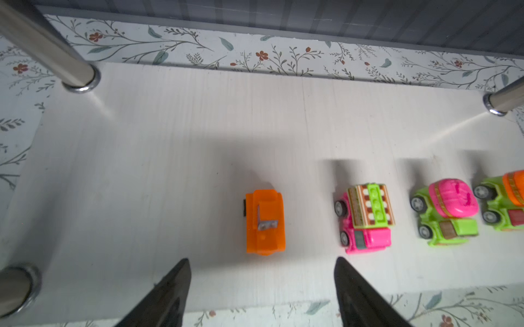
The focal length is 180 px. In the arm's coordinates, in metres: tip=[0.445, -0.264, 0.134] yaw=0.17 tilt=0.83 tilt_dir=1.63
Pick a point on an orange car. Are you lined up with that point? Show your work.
Orange car: at (264, 222)
Where the gripper would land if it went straight down: (252, 259)
Error right in the picture ≈ 0.005 m
Error up in the picture ≈ 0.023 m
Picture right, in the arm's axes = (cos(yaw), sin(yaw)) = (cos(0.17), sin(0.17)) = (0.986, 0.169)
Picture up, in the arm's axes = (-sin(yaw), cos(yaw)) = (-0.169, 0.986)
Move = error right × picture right + error up × picture up = 0.005 × (0.986, 0.169) + 0.023 × (-0.169, 0.986) = (0.001, 0.024) m
Goal = tip + move = (0.445, -0.264) + (0.001, 0.024) = (0.446, -0.240) m
Length of the move = √(0.001² + 0.024²) = 0.024 m
Lined up (within 0.02 m)? 0.024 ≥ 0.02, so no
